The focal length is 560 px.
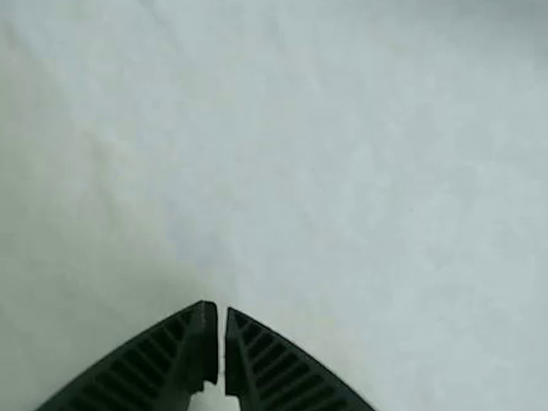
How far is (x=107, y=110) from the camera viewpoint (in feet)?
0.482

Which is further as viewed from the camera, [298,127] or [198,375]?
[298,127]

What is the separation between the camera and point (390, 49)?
154mm

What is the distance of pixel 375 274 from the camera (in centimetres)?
14.2

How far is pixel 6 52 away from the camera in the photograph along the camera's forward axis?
0.488 ft

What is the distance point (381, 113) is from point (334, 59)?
0.019 m

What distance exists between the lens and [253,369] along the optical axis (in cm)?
10.4

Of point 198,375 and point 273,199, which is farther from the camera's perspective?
point 273,199

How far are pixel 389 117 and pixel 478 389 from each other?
7.2 cm

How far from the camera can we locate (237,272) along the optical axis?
0.141 metres

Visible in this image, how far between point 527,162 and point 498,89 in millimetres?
21

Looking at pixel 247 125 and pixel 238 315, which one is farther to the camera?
pixel 247 125

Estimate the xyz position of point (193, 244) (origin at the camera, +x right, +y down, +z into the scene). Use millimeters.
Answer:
(-20, 10, 141)

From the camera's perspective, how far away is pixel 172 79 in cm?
14.9

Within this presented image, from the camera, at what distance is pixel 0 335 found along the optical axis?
135 mm

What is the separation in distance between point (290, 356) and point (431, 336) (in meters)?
0.049

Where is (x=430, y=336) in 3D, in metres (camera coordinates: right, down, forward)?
(0.039, 0.033, 0.140)

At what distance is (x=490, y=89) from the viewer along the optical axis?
0.153 meters

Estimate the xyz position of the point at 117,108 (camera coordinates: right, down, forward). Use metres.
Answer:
(-0.041, -0.025, 0.147)

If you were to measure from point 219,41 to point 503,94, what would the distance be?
7.6 centimetres
